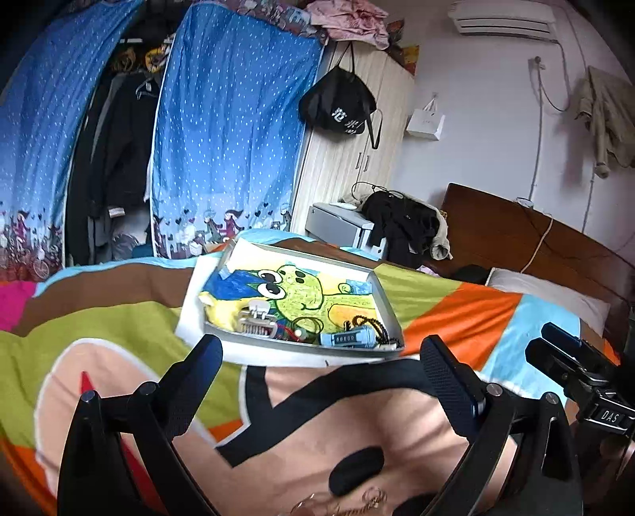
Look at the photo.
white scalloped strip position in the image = no white scalloped strip visible
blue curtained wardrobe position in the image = (234,139)
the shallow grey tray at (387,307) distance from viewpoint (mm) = 507
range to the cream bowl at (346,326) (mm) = not in view
